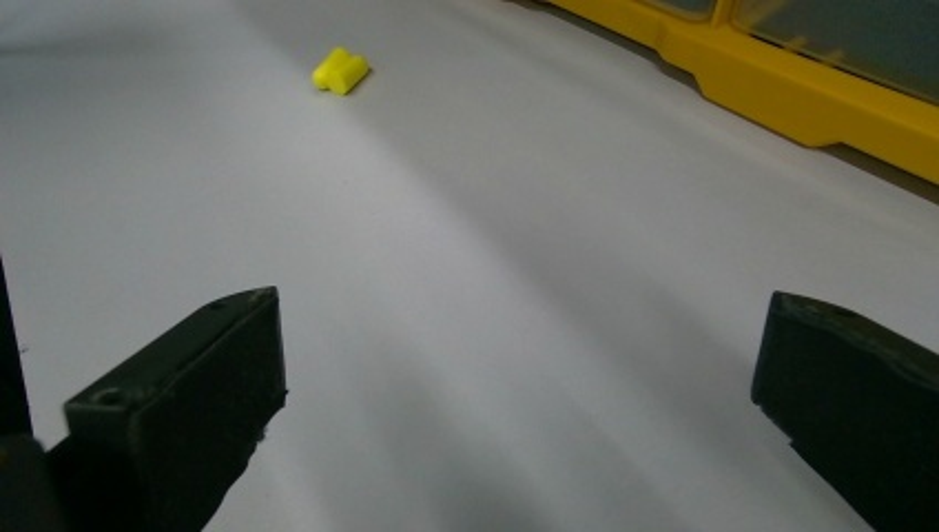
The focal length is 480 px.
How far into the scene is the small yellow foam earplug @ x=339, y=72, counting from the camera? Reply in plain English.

The distance from the camera to the small yellow foam earplug @ x=339, y=72 is 245 mm.

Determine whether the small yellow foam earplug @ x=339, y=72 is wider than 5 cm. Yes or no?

No.

